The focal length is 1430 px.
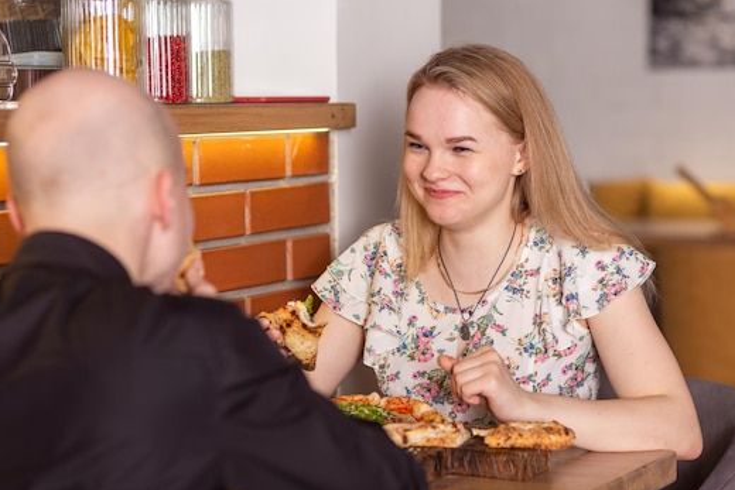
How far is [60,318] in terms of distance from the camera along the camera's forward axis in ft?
4.19

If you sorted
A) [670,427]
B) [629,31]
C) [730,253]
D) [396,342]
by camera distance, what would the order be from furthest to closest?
1. [629,31]
2. [730,253]
3. [396,342]
4. [670,427]

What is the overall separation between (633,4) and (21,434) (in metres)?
5.96

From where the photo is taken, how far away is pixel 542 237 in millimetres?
2670

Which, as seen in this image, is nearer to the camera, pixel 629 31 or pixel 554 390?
pixel 554 390

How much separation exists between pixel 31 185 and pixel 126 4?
3.86 feet

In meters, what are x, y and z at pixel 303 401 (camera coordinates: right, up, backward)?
(-0.06, -0.15, -1.37)

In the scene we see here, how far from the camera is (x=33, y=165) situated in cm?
136

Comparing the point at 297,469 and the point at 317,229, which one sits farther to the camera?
the point at 317,229

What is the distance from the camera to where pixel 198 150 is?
2.66 m

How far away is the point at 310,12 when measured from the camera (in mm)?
3013

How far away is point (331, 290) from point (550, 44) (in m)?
4.46

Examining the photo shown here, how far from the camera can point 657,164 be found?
6825 mm

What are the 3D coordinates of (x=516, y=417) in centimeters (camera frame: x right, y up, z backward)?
(22, -26, -215)

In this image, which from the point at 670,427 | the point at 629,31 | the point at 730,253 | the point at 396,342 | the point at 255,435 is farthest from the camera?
the point at 629,31

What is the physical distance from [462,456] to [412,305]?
0.75 metres

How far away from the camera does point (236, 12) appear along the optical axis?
2917 millimetres

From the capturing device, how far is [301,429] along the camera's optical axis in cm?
135

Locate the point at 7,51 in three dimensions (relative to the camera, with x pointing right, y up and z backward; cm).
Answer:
(-59, 32, -235)

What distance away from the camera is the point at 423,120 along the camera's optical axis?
261 centimetres

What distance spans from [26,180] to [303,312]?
105 cm

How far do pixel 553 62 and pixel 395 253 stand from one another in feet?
14.5

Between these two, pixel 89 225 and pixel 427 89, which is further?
pixel 427 89
